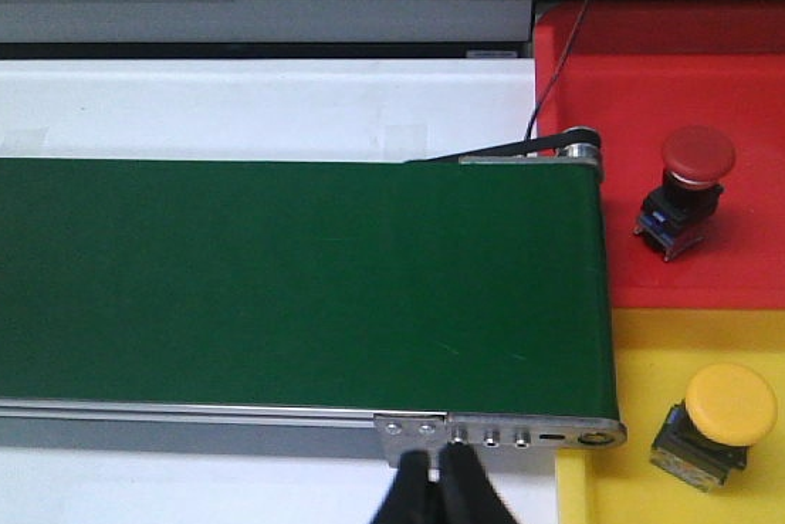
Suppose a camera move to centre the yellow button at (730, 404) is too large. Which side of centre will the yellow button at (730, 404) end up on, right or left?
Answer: Left.
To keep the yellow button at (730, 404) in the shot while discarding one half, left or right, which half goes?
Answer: Left.
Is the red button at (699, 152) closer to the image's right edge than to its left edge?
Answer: Yes.
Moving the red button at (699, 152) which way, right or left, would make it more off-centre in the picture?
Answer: Right.
